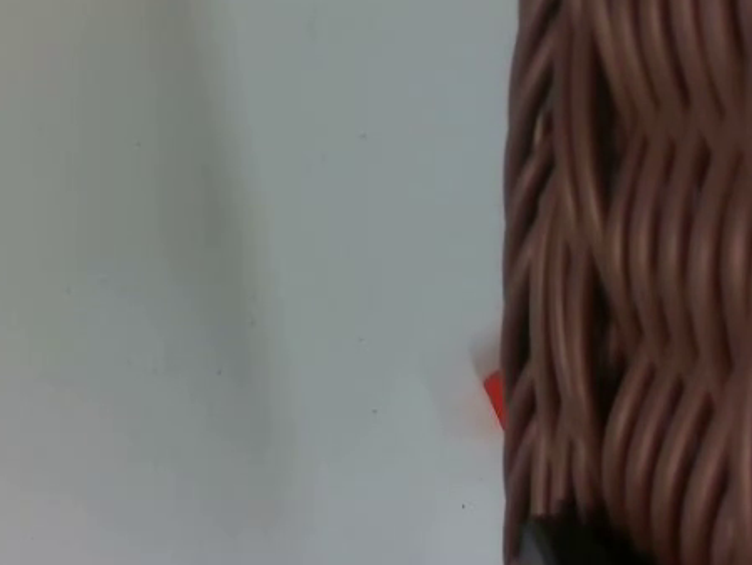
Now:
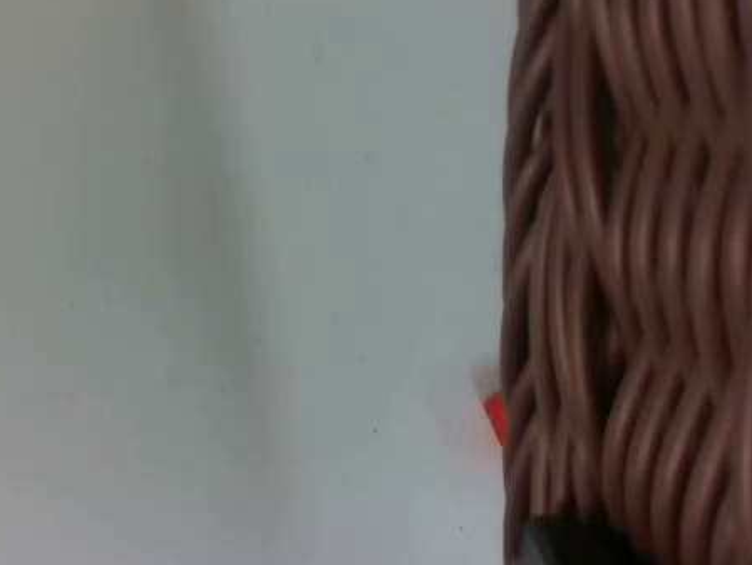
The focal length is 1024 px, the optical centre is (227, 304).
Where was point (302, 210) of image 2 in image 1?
[296, 194]
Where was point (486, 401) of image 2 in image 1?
[486, 380]
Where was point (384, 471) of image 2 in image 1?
[383, 455]
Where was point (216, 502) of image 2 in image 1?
[216, 489]
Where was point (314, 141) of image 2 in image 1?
[306, 124]
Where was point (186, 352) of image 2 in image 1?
[182, 340]
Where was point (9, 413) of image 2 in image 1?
[5, 405]
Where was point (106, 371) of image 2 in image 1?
[102, 361]
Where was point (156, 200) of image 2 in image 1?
[148, 187]
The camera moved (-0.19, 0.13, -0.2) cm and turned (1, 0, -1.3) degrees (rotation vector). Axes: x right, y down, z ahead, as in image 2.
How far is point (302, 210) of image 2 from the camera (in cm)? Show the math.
Same point in image 1: (296, 194)
Lens distortion: small
Corrected for the turn = (296, 194) rotated by (-1, 0, 1.3) degrees = (298, 214)
Disparity in x = 298 − 302 = -4 px, too small to triangulate
Estimated depth ≈ 40.1 cm
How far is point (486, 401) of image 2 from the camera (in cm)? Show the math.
Same point in image 1: (486, 380)
Lens distortion: small
Corrected for the turn = (486, 380) rotated by (-1, 0, 1.3) degrees = (484, 404)
Disparity in y = 404 − 401 = 3 px, too small to triangulate
Estimated depth ≈ 43.5 cm
